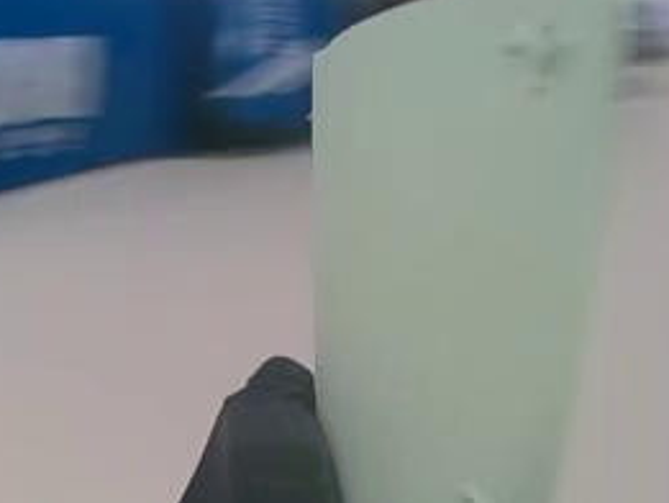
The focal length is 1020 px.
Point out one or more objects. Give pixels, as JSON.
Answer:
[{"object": "green note", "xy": [465, 393]}]

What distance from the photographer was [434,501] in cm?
6.3

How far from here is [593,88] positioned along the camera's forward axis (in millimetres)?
56

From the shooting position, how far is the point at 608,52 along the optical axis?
2.20 inches

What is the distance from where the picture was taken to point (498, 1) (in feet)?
0.209

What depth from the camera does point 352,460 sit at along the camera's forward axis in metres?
0.072

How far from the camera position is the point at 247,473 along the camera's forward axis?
2.83 inches

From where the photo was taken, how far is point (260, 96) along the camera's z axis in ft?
1.766

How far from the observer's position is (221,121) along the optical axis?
53.9cm
